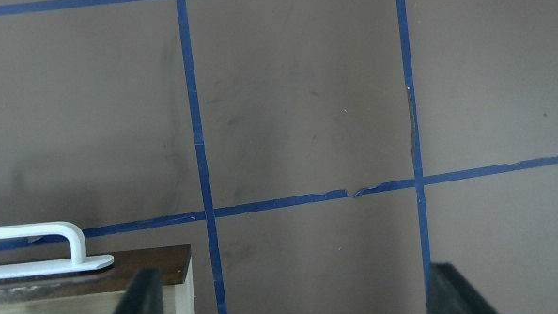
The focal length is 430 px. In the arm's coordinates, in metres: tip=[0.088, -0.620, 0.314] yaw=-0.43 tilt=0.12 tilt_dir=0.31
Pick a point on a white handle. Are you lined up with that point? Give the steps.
White handle: at (81, 262)
Spot straight below the gripper: (245, 166)
Offset right in the picture ≈ -0.129 m
Offset up in the picture ≈ -0.048 m
Picture right, in the arm's axes = (cos(yaw), sin(yaw)) = (cos(-0.43), sin(-0.43)) = (0.909, -0.417)
Picture up, in the arm's axes = (-sin(yaw), cos(yaw)) = (0.417, 0.909)
Move = offset right × picture right + offset up × picture up = -0.129 × (0.909, -0.417) + (-0.048) × (0.417, 0.909) = (-0.137, 0.010) m
Target = tip + move = (0.088, -0.620) + (-0.137, 0.010) = (-0.049, -0.610) m
Distance to move = √((-0.137)² + 0.010²) = 0.137 m
Lined up (within 0.02 m)? 0.137 ≥ 0.02, so no
